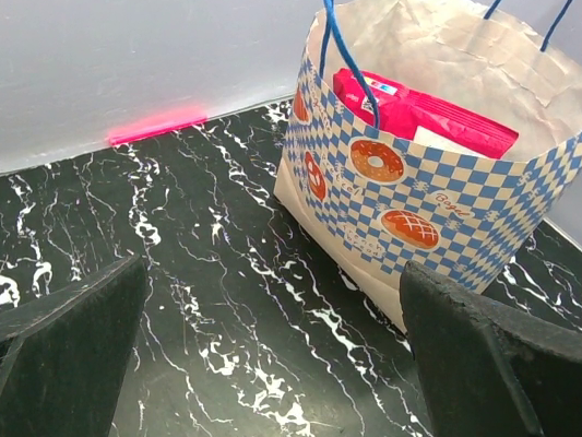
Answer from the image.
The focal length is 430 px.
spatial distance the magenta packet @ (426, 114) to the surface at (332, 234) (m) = 0.165
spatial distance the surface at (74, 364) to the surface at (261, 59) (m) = 0.689
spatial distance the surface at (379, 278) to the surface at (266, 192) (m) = 0.228
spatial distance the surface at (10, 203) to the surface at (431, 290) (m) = 0.586
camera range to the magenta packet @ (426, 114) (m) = 0.360
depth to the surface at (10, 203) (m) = 0.541
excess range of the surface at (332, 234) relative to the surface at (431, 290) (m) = 0.349
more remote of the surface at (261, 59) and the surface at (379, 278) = surface at (261, 59)
